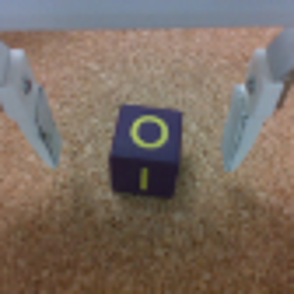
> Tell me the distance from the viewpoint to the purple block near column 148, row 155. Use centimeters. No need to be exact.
18 centimeters.
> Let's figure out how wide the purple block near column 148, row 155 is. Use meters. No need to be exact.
0.03 meters.
